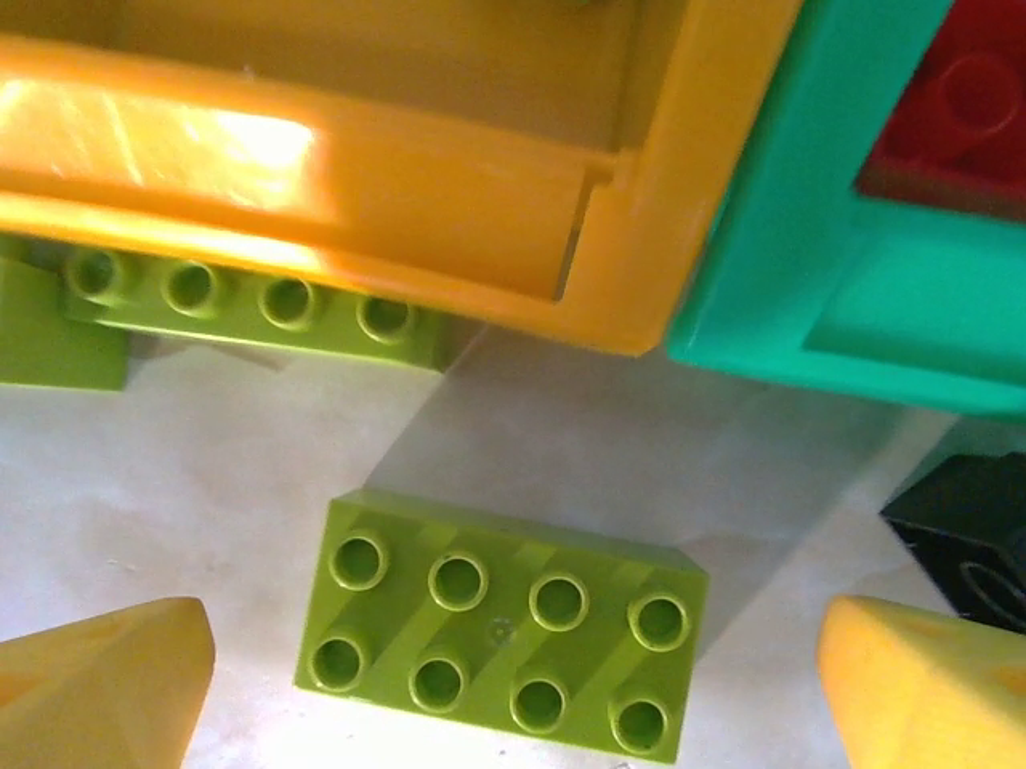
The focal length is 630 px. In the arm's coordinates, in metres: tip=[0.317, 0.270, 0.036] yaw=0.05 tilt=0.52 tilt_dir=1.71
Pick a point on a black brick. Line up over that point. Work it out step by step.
Black brick: pixel (970, 537)
Spot straight below the gripper: (519, 615)
Offset right in the image ≈ 0.070 m
Offset up in the image ≈ 0.014 m
Image right, in the arm's axes = (cos(yaw), sin(yaw)) = (cos(0.05), sin(0.05)) = (0.999, 0.050)
Image up, in the arm's axes = (-sin(yaw), cos(yaw)) = (-0.050, 0.999)
Move = offset right * image right + offset up * image up = 0.070 * (0.999, 0.050) + 0.014 * (-0.050, 0.999) = (0.069, 0.017) m
Target = tip + move = (0.317, 0.270) + (0.069, 0.017) = (0.386, 0.287) m
Length of the move = sqrt(0.069^2 + 0.017^2) = 0.071 m
Already lined up (within 0.02 m)? 0.071 >= 0.02, so no
